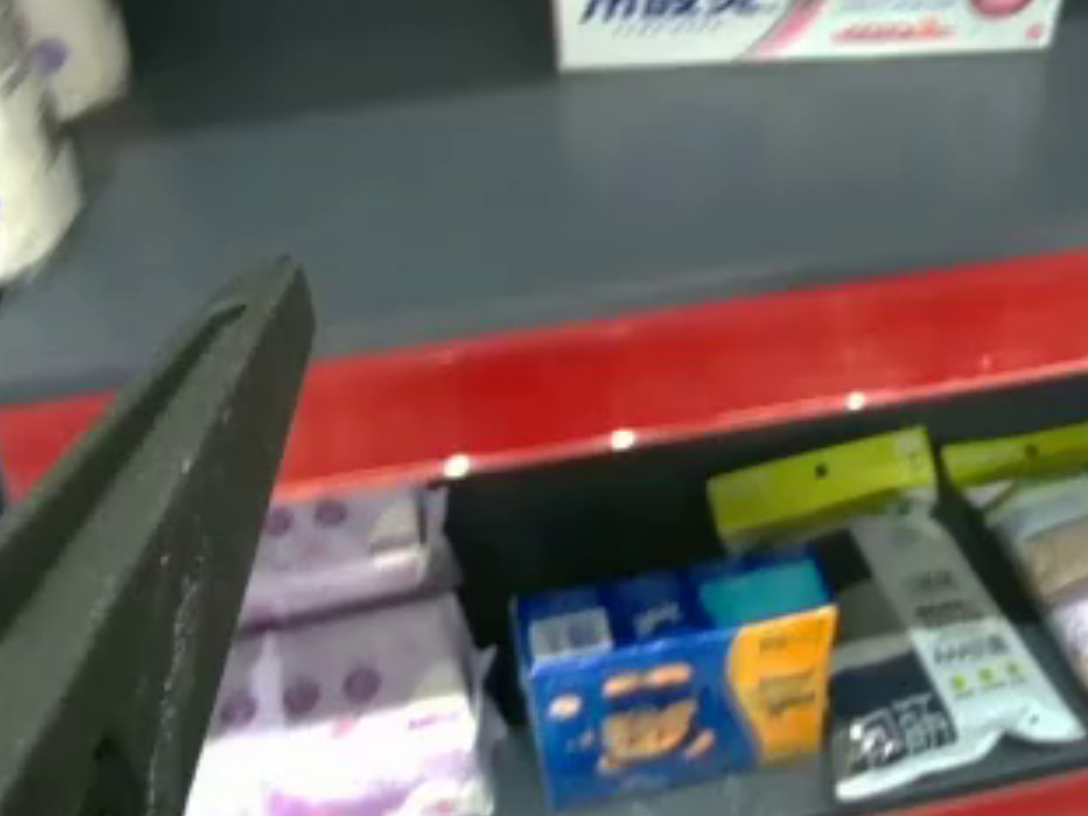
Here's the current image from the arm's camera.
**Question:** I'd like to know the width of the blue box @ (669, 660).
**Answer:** Best guess: 16.0 cm.

